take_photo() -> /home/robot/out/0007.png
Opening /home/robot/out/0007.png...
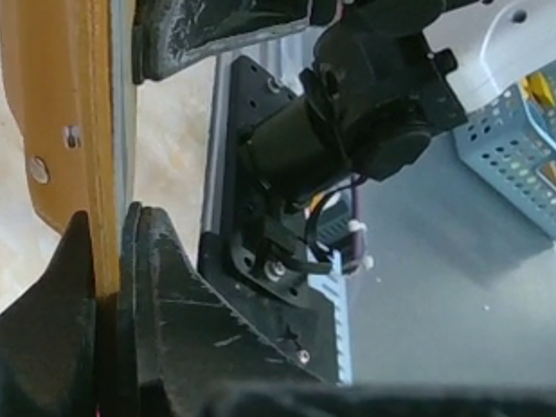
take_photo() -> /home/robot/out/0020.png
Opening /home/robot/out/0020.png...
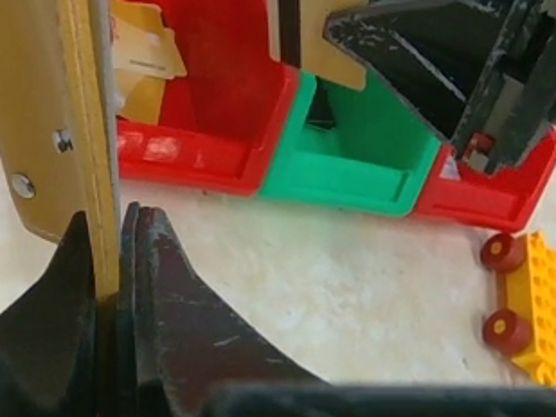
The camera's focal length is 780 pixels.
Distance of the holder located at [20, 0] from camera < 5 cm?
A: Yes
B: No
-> B
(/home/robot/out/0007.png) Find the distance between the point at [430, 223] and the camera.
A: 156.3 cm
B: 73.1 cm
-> B
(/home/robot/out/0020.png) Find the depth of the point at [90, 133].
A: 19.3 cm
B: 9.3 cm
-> B
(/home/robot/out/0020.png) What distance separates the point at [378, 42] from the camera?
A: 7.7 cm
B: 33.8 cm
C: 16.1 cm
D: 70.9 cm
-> B
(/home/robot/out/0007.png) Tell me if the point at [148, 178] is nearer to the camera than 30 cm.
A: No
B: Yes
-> A
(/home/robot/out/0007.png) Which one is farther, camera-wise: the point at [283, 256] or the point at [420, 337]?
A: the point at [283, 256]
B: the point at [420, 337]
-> B
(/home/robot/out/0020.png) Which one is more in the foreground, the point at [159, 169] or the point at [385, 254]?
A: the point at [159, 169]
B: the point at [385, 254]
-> A
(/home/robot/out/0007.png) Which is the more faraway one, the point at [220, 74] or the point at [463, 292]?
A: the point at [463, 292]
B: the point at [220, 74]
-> A
